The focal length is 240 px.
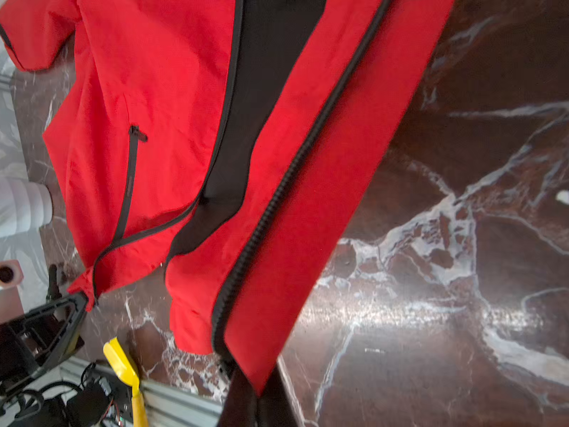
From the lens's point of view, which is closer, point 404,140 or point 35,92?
point 404,140

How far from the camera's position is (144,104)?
0.268 metres

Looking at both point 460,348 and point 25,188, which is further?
point 25,188

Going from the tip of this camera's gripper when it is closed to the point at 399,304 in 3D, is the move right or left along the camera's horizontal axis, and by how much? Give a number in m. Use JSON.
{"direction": "right", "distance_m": 0.101}

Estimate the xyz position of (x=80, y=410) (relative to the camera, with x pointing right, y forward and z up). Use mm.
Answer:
(-370, 384, -334)

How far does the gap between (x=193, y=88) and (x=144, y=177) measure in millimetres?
138

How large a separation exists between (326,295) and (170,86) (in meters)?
0.253

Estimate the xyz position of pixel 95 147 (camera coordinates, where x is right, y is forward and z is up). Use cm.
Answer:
(-26.5, 30.3, 8.6)

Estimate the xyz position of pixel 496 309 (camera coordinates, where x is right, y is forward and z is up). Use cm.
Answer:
(13.5, 17.4, -5.8)

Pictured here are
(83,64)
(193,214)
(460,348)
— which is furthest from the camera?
(83,64)

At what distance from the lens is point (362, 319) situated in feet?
0.697

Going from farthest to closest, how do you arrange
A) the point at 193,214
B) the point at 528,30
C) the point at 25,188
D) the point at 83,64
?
the point at 25,188, the point at 83,64, the point at 193,214, the point at 528,30

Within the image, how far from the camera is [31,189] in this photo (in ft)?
1.539

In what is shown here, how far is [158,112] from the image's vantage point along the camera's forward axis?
263mm

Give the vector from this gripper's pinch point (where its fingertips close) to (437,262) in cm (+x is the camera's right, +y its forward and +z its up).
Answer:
(12.0, 9.3, 1.9)

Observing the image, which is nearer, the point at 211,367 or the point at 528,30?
the point at 528,30

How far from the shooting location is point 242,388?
6.7cm

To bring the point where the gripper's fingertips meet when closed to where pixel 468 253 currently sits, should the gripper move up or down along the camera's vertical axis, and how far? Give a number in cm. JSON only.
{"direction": "up", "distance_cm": 2.6}

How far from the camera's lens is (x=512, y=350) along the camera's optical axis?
17.3 cm

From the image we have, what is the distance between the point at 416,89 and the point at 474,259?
0.374 ft

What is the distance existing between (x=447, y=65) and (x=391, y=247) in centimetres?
11.9

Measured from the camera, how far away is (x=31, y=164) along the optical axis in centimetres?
54.1

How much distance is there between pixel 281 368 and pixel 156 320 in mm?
219

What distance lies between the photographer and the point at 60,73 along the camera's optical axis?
414mm

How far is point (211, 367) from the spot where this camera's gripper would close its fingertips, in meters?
0.266

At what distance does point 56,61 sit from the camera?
1.368ft

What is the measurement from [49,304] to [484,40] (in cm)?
44.7
